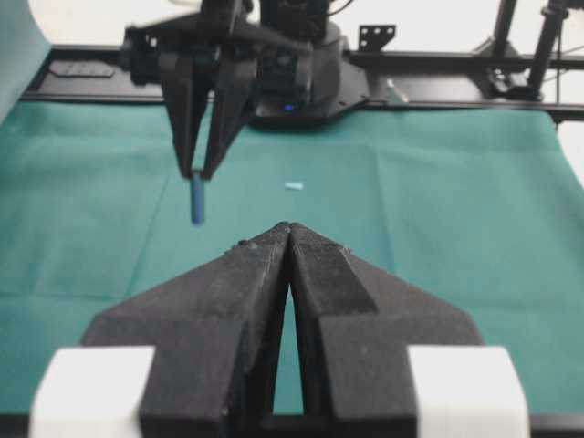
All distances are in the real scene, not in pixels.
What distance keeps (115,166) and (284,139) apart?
0.199 meters

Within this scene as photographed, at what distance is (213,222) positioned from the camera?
1.871 ft

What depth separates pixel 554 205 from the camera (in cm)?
60.2

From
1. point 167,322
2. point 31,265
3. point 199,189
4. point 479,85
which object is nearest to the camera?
point 167,322

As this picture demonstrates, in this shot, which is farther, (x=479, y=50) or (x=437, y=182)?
(x=479, y=50)

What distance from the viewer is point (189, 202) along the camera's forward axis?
1.959ft

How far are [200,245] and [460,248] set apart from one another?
0.244m

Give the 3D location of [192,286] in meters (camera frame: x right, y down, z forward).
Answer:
(-0.012, 0.009, 0.075)

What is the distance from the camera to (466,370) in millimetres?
54

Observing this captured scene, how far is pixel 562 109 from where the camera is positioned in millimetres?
781

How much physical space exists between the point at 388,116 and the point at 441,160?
114 millimetres

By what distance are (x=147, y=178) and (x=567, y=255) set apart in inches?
16.85

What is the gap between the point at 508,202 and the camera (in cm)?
60.5

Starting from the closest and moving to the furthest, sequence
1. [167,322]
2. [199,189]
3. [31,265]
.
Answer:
[167,322], [199,189], [31,265]

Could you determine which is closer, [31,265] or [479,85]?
[31,265]

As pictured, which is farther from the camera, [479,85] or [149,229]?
[479,85]

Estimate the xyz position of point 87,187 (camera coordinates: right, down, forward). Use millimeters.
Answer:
(-204, -29, 609)

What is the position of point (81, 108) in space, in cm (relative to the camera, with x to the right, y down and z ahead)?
(-25.3, -13.6, 73.4)

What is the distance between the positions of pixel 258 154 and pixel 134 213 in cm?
16.6

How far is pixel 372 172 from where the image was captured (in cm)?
64.7

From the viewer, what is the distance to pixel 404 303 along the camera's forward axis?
68 millimetres

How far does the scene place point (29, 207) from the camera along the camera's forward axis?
57.7 cm

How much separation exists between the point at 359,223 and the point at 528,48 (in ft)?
1.655
